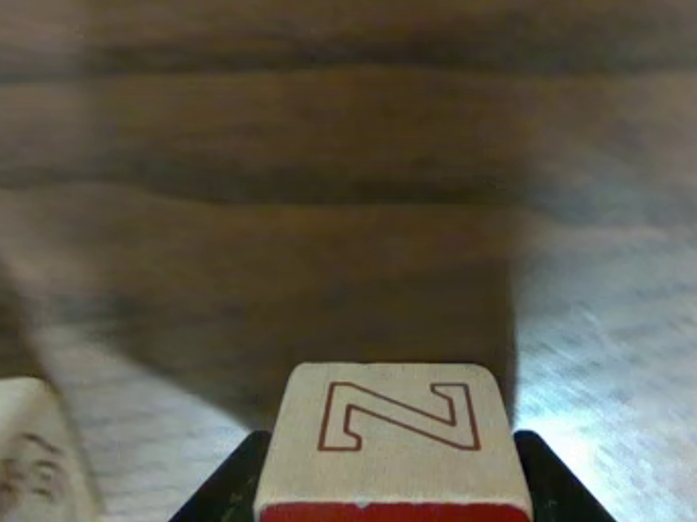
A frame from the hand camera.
distance from camera to the point at x=55, y=224 (inches)? Roughly is fine. Say it as you would aloud.
=> four inches
Tell me the distance from the camera to the point at x=637, y=429. Answer in inches. Roughly is fine. Say it as you would aloud.
=> four inches
distance from camera to the point at x=169, y=234 (inches)? Roughly is fine. Say it as you would aloud.
=> four inches
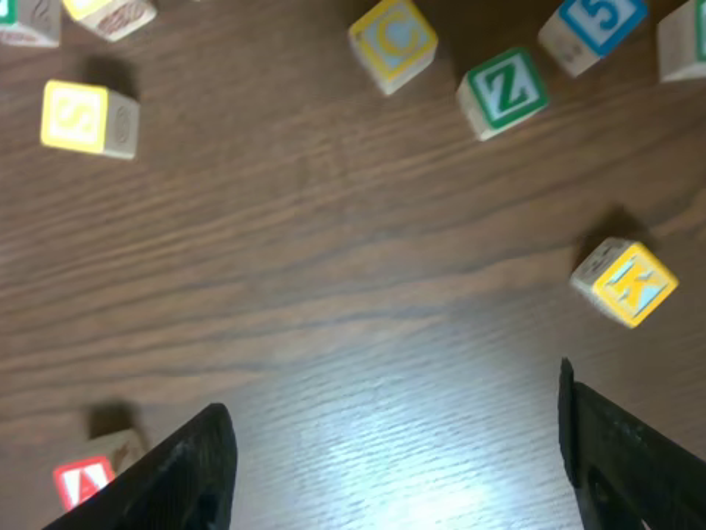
distance from camera to the point at x=617, y=118 (inches)? Roughly is fine. Say it as you would aloud.
=> nine inches
Tell me the distance from the camera to the point at x=583, y=171. Answer in inches. Roughly is fine. Say it as you would aloud.
=> ten inches
distance from camera to the point at x=78, y=53 (inches)? Roughly is fine. Say it as you would aloud.
=> ten inches
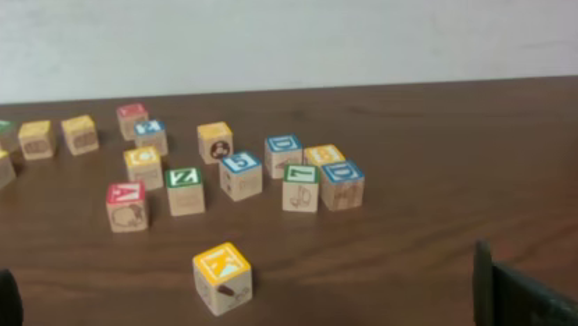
distance from camera to the point at x=277, y=146 (inches)? Roughly is fine. Say it as you would aloud.
=> seventeen inches
Tell me the distance from the camera to the point at x=155, y=159. Answer in inches. Roughly is fine. Say it as you would aloud.
=> sixteen inches
distance from camera to the point at x=332, y=318 (inches)? Roughly is fine. Say it as you would aloud.
=> twelve inches
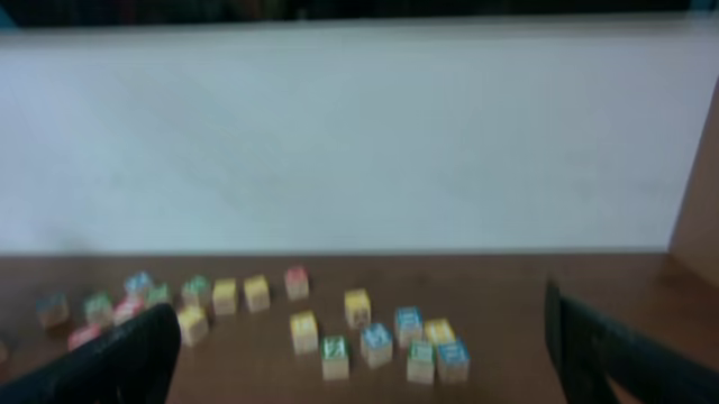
distance from camera to the point at x=98, y=346 (inches)? Roughly is fine. Say it as you would aloud.
=> three inches
Tell me the distance from the camera to the point at x=261, y=93. Answer in inches. Roughly is fine. Say it as you would aloud.
=> twenty-two inches
distance from camera to the point at x=545, y=175 (inches)? Roughly is fine. Say it as you would aloud.
=> twenty-four inches
